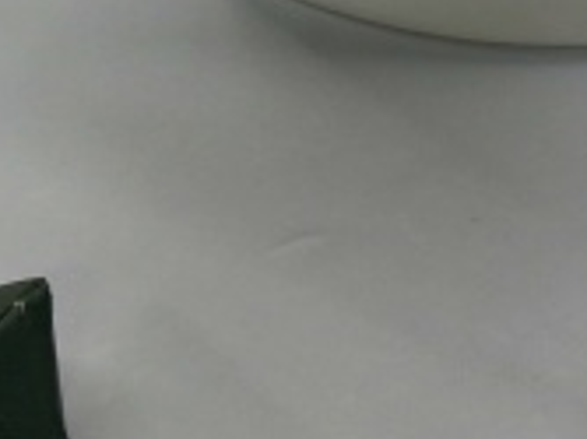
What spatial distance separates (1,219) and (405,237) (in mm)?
61

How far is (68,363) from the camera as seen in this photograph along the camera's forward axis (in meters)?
0.105

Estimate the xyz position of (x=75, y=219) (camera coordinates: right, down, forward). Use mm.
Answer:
(-33, 0, 116)

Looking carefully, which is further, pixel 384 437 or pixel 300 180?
pixel 300 180

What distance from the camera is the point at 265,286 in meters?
0.110

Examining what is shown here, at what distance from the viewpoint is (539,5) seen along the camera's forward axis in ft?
0.391

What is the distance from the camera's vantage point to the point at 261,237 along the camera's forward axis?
4.48 inches

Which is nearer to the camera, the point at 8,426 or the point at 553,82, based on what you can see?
the point at 8,426

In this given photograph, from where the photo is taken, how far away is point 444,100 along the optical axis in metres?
0.126

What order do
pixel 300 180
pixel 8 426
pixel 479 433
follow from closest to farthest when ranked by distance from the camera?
pixel 8 426, pixel 479 433, pixel 300 180

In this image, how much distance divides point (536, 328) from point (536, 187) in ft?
0.077

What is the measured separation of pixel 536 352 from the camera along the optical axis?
0.103m

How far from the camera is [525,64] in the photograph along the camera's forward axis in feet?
0.423

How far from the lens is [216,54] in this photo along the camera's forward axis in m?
0.132

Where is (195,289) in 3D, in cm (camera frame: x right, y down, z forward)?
(-1.4, 1.0, 11.0)

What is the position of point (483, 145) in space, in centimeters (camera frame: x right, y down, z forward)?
(3.0, -1.2, 12.1)

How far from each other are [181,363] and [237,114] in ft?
0.141

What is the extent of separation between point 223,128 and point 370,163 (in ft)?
0.080

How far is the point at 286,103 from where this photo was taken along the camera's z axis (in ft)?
0.415

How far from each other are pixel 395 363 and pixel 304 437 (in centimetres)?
1.6

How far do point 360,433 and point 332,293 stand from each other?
21 millimetres

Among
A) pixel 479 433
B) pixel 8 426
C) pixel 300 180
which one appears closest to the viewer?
pixel 8 426

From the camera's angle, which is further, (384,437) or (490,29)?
(490,29)
